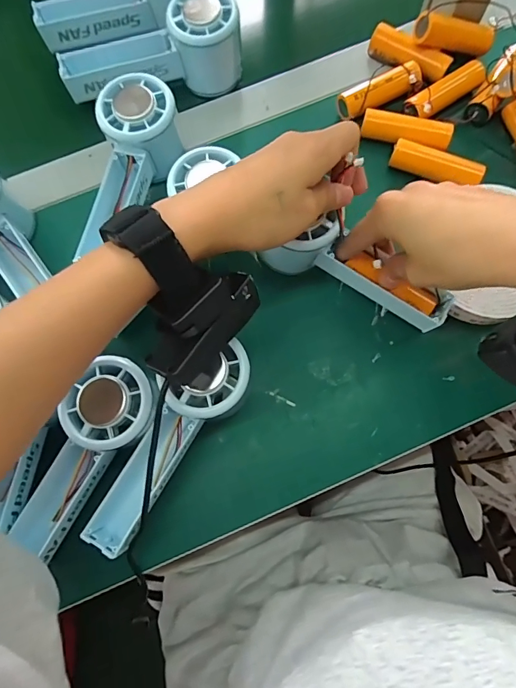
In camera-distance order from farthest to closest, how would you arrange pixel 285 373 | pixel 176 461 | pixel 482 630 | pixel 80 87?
pixel 80 87 > pixel 285 373 > pixel 176 461 > pixel 482 630

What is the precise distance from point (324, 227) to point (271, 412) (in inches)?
5.41

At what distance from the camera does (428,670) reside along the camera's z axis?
7.60 inches

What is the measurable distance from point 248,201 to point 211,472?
0.189m

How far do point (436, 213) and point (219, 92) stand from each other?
0.259 meters

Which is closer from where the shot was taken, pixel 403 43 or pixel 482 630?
pixel 482 630

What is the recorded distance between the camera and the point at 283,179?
0.724 feet

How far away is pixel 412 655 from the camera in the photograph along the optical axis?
19.8 cm

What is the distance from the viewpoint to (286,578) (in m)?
0.383

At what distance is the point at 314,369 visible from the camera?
31.7 cm

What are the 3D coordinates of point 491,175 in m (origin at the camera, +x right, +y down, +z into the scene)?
(0.198, -0.143, 0.359)

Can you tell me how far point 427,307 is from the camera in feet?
0.991

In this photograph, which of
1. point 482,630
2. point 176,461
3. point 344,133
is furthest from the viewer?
point 176,461

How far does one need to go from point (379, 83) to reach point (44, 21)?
29.4 cm

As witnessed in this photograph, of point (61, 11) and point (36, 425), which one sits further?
point (61, 11)

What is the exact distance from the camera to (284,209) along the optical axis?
226 mm

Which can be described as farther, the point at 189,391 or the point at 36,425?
the point at 189,391

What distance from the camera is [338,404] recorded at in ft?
1.021

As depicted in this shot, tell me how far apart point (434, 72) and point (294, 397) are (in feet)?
0.974

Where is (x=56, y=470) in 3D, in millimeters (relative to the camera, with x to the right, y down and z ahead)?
(-132, 83, 272)

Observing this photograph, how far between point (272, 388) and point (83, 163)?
25.8cm

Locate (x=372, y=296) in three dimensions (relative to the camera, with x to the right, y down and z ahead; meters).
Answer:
(0.089, -0.037, 0.326)

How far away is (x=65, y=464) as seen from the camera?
27.4cm
